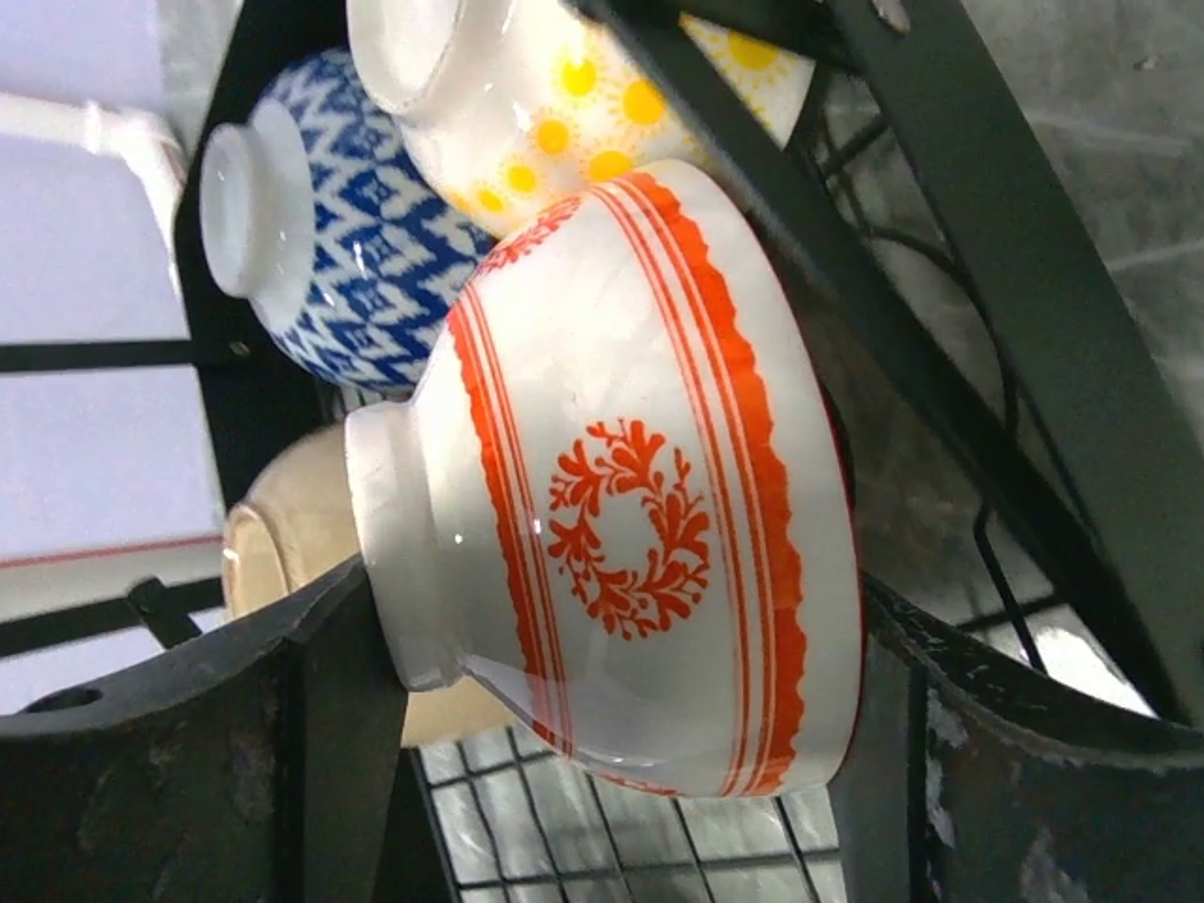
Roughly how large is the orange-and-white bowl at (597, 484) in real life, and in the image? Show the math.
True size ≈ 8.5 cm
Opposite edges: (525, 230), (680, 793)
Size in the image = sqrt((680 - 525)^2 + (793 - 230)^2) = 584 px
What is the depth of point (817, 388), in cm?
10.1
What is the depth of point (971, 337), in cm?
16.4
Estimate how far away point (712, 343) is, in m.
0.10
